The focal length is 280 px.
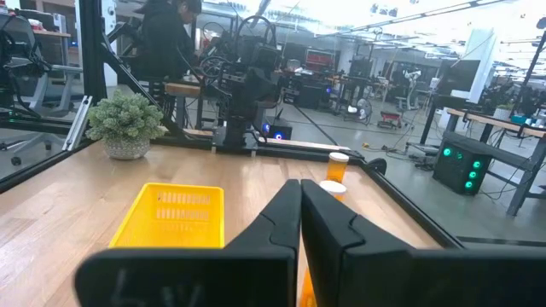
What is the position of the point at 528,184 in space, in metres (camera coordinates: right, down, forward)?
(2.602, 0.330, 2.783)

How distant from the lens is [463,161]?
3165 millimetres

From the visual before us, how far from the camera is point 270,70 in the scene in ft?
1.99

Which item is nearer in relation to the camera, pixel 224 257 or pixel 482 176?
pixel 224 257

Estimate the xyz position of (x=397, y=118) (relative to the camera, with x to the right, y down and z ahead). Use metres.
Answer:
(2.197, -0.583, 4.844)

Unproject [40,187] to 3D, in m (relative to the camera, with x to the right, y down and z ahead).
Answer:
(-0.381, 0.058, 0.452)

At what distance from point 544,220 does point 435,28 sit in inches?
122.05

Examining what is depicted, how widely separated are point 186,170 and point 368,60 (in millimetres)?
4812

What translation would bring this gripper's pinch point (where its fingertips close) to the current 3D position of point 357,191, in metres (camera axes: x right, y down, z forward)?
(0.183, 0.070, 0.515)

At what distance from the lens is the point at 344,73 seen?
4.80 m

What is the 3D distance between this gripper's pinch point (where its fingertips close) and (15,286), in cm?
33.1

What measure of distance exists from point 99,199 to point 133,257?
19.17 inches

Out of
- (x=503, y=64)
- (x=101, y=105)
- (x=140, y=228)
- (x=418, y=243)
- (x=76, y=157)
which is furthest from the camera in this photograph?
(x=503, y=64)

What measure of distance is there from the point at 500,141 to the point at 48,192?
4.19 metres

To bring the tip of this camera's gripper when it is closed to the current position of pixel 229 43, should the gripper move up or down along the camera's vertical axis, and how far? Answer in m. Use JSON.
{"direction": "up", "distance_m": 0.275}

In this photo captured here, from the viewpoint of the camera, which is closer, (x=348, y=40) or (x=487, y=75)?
(x=487, y=75)

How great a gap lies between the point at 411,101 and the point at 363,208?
4.87 metres

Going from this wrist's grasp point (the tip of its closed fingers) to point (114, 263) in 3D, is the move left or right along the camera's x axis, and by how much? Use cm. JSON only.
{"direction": "left", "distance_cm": 3.0}

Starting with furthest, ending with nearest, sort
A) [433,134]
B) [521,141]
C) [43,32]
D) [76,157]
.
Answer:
[433,134] → [521,141] → [43,32] → [76,157]

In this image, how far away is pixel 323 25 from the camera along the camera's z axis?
4546 millimetres

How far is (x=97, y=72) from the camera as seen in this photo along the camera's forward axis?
65.5cm

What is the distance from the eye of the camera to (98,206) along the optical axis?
0.42 m

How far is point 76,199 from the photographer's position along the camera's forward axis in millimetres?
432

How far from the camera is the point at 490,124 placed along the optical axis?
122.86 inches

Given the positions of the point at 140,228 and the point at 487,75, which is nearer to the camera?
the point at 140,228

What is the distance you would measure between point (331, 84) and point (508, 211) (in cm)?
301.4

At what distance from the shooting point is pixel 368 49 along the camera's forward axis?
4675 mm
